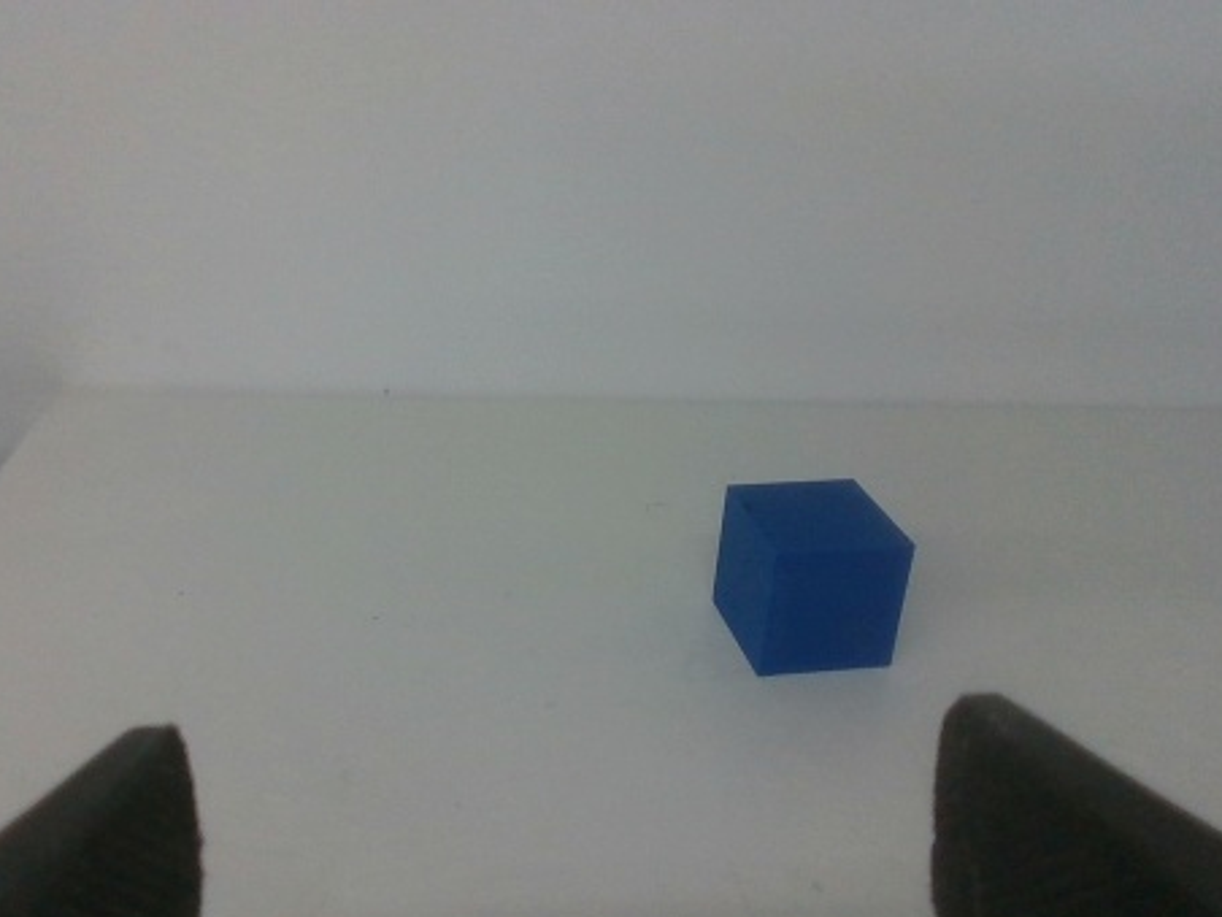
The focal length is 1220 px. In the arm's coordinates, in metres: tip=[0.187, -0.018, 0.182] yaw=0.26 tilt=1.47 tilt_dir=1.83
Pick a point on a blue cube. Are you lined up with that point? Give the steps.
Blue cube: at (815, 574)
Where the gripper would land, going straight down: below the image
Offset right in the image ≈ 0.099 m
Offset up in the image ≈ 0.272 m
Image right, in the arm's axes = (cos(yaw), sin(yaw)) = (cos(0.26), sin(0.26)) = (0.966, 0.257)
Image up, in the arm's axes = (-sin(yaw), cos(yaw)) = (-0.257, 0.966)
Move = offset right × image right + offset up × image up = 0.099 × (0.966, 0.257) + 0.272 × (-0.257, 0.966) = (0.026, 0.288) m
Target = tip + move = (0.187, -0.018) + (0.026, 0.288) = (0.213, 0.270) m
Distance to move = √(0.026² + 0.288²) = 0.289 m
Lined up (within 0.02 m)? 0.289 ≥ 0.02, so no
